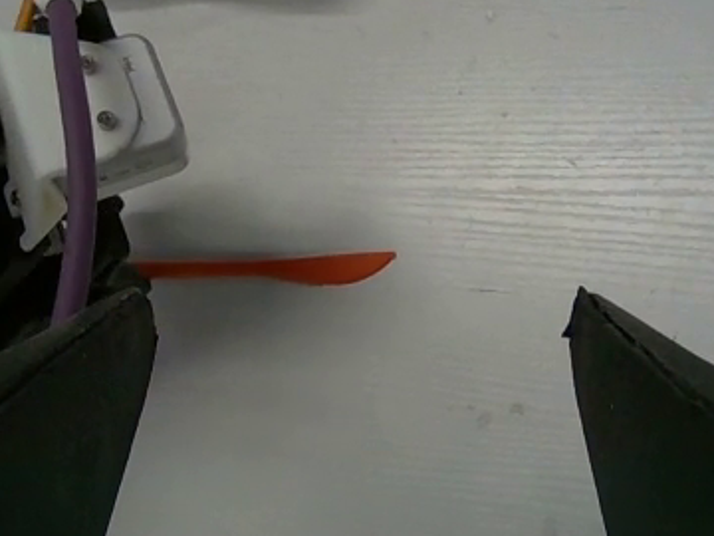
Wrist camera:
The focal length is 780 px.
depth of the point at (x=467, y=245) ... 35 cm
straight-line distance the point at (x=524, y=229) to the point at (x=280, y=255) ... 12 cm
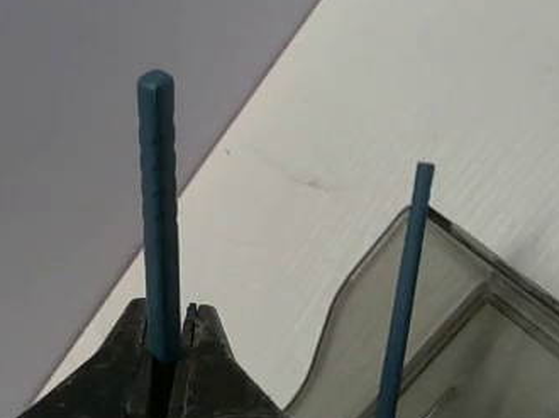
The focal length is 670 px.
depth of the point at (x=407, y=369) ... 24 cm
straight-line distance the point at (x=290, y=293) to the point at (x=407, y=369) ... 6 cm
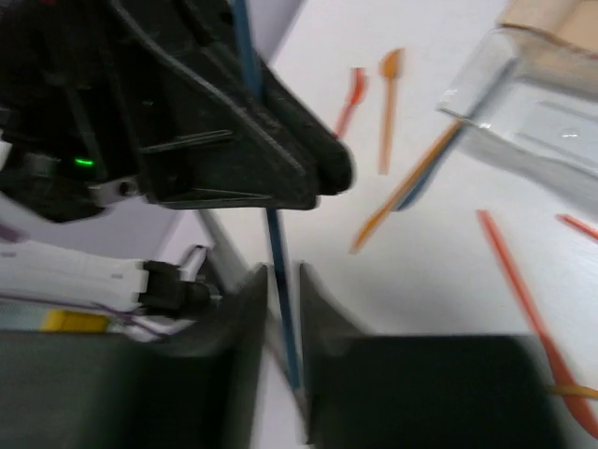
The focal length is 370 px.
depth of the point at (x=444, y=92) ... 41 cm
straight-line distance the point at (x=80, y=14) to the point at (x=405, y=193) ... 35 cm
